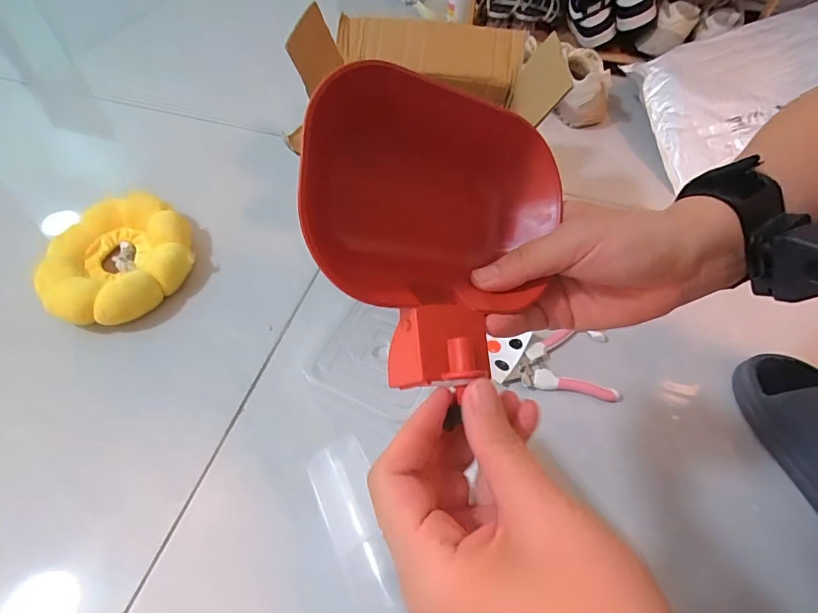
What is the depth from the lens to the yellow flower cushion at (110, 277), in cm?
61.1
